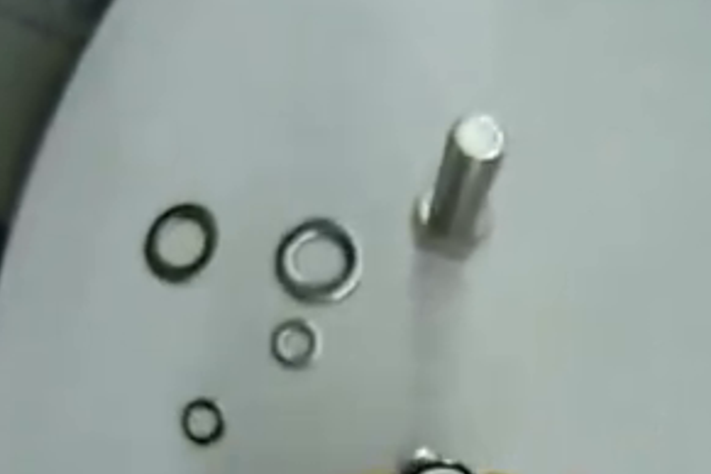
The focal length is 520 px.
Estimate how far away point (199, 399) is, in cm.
18.2
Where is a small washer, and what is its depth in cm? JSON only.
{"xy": [311, 291], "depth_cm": 20.2}
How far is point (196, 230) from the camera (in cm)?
20.6
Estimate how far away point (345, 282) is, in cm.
20.4
